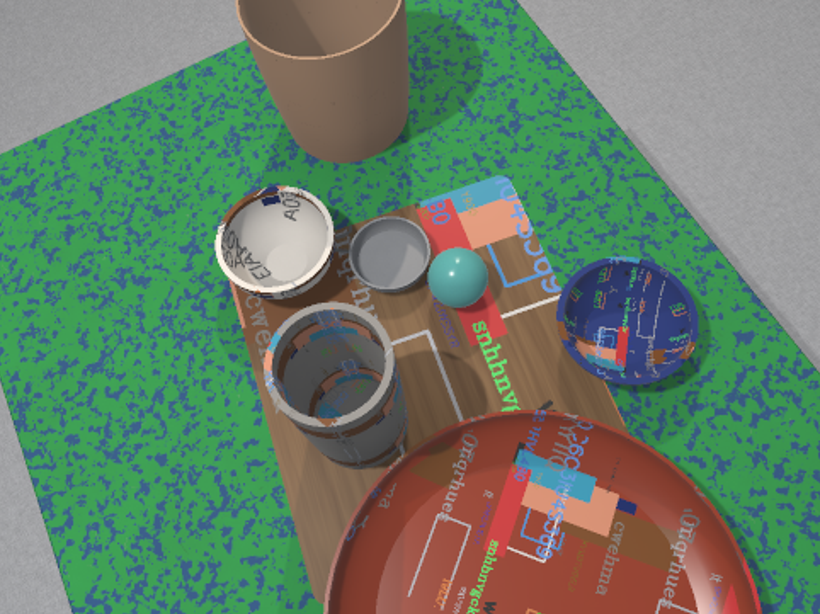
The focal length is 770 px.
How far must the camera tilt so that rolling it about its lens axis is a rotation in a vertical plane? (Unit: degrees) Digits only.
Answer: 66
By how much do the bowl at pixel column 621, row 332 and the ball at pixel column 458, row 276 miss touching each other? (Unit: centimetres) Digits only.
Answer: 5.1
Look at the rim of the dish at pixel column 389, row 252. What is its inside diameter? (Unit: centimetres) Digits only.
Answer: 5.7
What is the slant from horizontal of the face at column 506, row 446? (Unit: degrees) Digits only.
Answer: 26
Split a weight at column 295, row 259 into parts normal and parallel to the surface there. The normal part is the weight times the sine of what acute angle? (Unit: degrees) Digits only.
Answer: 90
